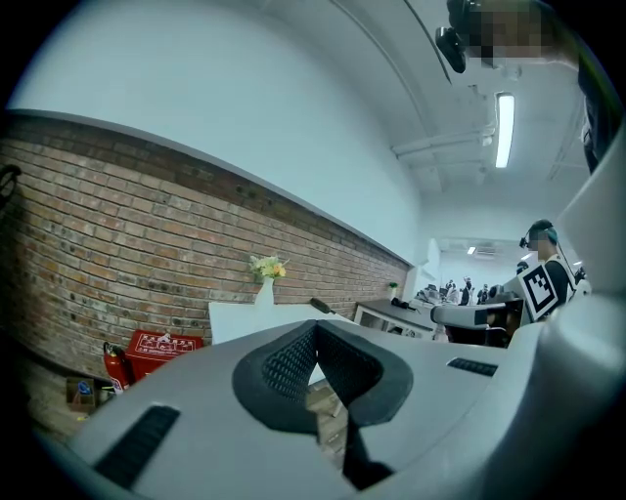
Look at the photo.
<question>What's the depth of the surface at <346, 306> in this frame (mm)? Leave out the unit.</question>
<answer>1384</answer>
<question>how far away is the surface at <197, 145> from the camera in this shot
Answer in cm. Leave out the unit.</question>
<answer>44.0</answer>
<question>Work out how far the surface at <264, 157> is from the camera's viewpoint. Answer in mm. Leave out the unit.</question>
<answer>641</answer>
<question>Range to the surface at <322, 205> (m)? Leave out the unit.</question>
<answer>0.909</answer>
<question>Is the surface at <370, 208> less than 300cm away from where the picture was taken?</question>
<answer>yes</answer>
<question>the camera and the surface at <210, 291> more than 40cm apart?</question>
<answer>yes</answer>
